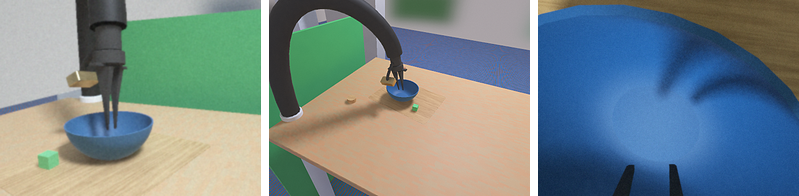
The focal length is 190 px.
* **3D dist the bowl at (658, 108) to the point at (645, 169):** 6.2 centimeters
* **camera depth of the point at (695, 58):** 9.9 centimeters
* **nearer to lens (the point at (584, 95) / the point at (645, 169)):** the point at (584, 95)
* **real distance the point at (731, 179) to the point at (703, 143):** 3.1 centimeters
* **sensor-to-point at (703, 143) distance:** 14.7 centimeters
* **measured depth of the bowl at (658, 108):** 14.1 centimeters
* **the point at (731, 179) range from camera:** 13.5 centimeters
